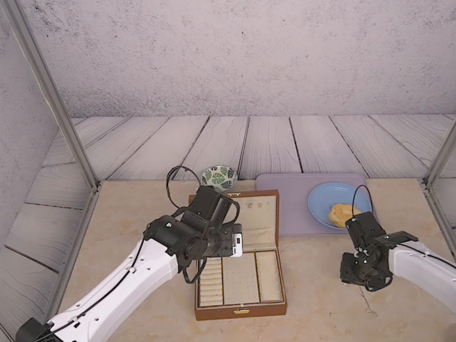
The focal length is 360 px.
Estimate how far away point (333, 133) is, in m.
1.123
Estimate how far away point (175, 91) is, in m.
1.023
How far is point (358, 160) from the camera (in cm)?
121.0
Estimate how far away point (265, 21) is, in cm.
87.8
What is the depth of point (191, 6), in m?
0.852
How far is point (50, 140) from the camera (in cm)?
102.3
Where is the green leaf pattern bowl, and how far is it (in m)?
(222, 177), 1.217 m
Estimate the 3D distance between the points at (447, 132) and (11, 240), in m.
1.254
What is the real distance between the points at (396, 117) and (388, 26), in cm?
28.3
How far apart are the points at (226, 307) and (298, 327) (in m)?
0.192
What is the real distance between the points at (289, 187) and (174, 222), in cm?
70.9
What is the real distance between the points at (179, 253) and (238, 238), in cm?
21.8
